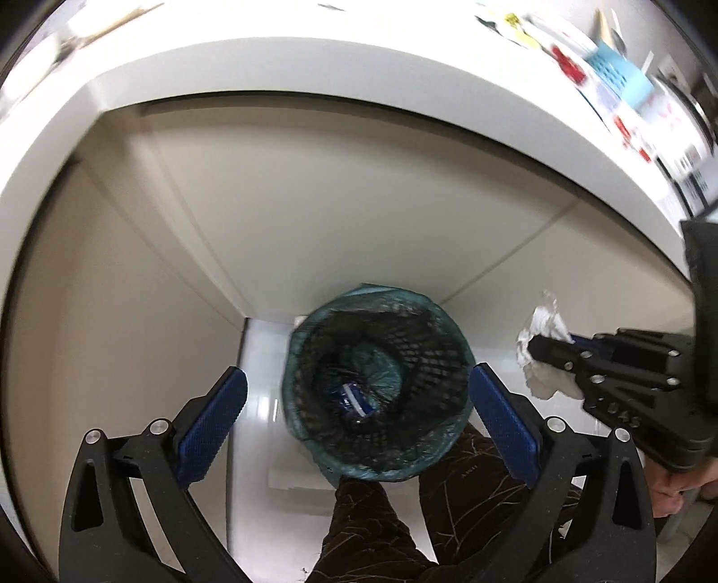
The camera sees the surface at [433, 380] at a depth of 459 mm.
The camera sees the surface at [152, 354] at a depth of 287 mm.
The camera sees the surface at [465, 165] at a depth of 185 mm.
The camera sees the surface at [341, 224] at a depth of 285 mm.
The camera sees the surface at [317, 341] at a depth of 413 mm.
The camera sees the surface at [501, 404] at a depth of 77 mm.
